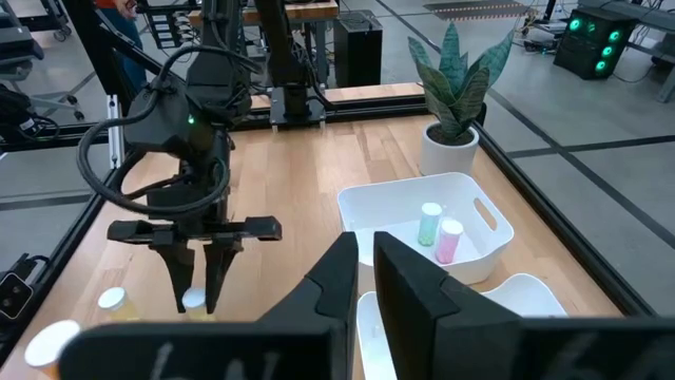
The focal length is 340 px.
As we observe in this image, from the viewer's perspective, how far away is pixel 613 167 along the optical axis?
6.623 ft

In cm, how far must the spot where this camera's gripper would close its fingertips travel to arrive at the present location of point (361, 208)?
38.1

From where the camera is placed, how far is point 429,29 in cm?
425.1

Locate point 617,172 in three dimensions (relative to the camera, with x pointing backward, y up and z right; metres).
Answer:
(-1.972, 0.089, 1.644)

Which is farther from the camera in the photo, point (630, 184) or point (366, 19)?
point (366, 19)

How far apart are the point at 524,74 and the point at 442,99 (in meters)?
3.213

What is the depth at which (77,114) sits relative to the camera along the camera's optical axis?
2.608 m

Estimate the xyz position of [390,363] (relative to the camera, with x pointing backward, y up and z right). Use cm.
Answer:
(-35.5, -18.3, 5.8)

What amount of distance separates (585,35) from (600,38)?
6.32 inches

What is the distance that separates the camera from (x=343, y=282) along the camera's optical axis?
7.2cm

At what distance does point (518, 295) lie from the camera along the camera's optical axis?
36.0 cm

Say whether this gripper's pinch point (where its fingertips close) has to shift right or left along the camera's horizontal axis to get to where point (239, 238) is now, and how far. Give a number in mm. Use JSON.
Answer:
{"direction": "left", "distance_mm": 115}

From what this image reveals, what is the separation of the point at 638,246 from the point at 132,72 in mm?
2060

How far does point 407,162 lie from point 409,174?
4.2 centimetres

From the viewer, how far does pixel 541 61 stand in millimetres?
3404

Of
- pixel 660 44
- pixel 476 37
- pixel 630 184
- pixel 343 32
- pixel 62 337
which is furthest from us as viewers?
pixel 476 37

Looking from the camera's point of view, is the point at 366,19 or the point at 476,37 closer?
the point at 366,19

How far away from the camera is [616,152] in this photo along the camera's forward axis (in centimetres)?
213.5

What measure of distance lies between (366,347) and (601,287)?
0.996ft

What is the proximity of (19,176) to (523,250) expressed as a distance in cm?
270.9

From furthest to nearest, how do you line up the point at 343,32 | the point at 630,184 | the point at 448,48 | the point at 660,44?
the point at 660,44, the point at 343,32, the point at 630,184, the point at 448,48

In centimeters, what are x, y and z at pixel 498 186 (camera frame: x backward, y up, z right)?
(-58.7, 0.3, 28.1)

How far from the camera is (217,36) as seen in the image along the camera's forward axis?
37.9 centimetres

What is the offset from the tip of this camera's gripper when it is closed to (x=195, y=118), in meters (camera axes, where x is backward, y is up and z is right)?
(-0.221, 0.085, -0.146)

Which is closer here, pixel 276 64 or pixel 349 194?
pixel 349 194

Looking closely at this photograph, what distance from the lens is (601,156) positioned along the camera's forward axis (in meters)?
2.099

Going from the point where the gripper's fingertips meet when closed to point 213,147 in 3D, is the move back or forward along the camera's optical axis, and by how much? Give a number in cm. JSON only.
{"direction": "forward", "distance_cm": 25.6}
